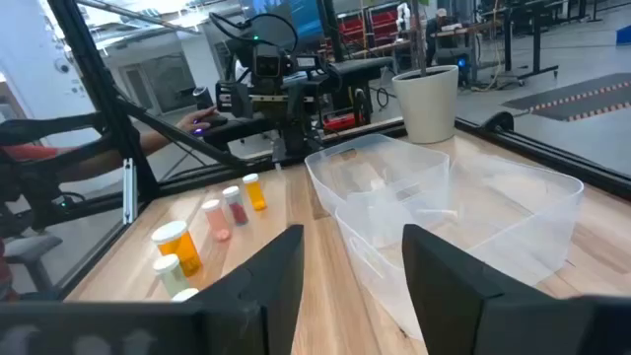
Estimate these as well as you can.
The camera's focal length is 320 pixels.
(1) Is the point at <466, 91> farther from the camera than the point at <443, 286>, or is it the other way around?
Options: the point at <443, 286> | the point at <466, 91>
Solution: the point at <466, 91>
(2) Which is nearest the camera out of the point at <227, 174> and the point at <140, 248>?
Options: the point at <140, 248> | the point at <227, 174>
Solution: the point at <140, 248>
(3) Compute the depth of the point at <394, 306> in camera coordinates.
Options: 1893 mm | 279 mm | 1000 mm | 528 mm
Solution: 279 mm
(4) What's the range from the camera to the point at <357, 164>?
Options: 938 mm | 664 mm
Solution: 664 mm
